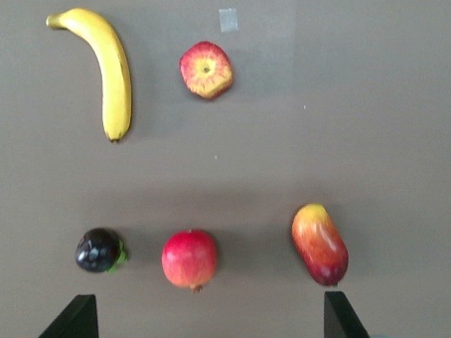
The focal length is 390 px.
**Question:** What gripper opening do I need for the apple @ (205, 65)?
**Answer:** 2.5in, roughly.

